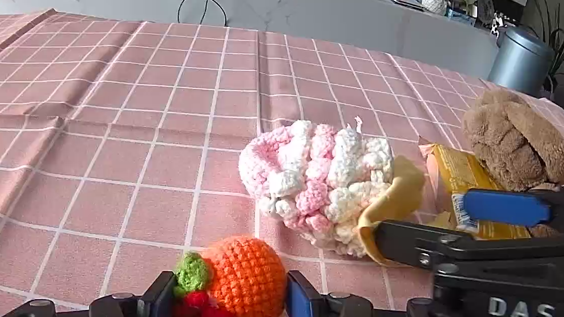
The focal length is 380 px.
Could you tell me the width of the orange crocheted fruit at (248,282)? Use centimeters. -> 3.6 centimeters
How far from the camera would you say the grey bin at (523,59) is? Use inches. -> 43.4 inches
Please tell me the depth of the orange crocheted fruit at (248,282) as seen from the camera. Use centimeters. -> 12.9 centimeters
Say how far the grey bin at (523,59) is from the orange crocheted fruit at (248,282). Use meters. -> 1.594 meters
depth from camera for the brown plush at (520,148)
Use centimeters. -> 20.2 centimeters
